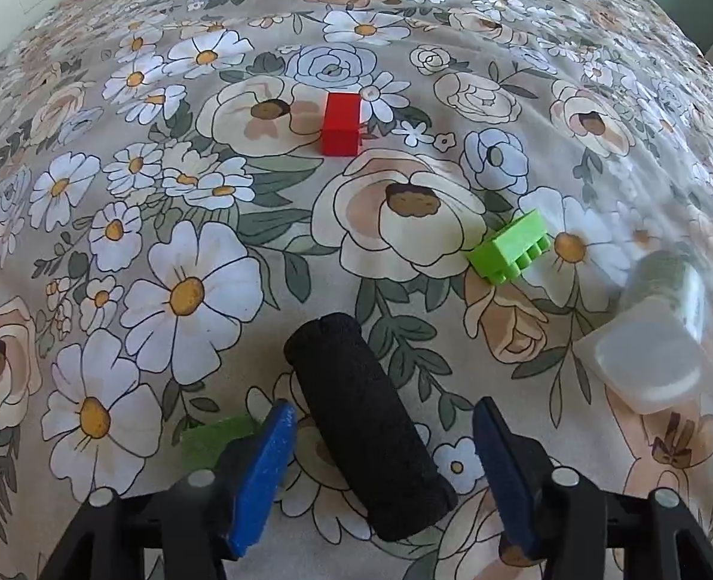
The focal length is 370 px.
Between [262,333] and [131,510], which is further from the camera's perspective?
[262,333]

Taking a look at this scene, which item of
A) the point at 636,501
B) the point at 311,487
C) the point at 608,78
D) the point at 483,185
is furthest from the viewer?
the point at 608,78

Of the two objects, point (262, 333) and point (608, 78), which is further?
point (608, 78)

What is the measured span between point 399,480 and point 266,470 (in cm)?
4.7

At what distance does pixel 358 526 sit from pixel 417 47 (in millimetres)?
327

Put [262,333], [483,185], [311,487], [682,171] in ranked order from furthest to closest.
[682,171], [483,185], [262,333], [311,487]

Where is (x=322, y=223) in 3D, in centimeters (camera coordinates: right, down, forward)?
(-1.7, -3.2, 17.8)

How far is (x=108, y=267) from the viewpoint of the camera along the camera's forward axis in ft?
0.534

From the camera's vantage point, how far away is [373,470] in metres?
0.113

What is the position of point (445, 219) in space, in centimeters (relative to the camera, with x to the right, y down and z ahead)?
(4.6, -3.7, 18.4)

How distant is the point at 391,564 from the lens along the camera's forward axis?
0.369ft

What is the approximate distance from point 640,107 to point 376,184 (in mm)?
324

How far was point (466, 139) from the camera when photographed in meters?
0.209

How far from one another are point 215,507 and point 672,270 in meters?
0.203

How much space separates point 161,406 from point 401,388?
4.18 inches

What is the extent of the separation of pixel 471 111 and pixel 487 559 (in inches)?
10.12

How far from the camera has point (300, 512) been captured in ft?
0.404

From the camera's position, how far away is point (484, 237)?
18.3 cm

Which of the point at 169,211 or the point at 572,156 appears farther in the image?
the point at 572,156

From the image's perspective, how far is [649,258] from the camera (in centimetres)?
14.5

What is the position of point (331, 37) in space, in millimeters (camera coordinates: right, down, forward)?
(-26, -214, 257)

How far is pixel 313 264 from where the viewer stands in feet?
0.555

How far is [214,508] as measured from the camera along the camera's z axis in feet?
0.213
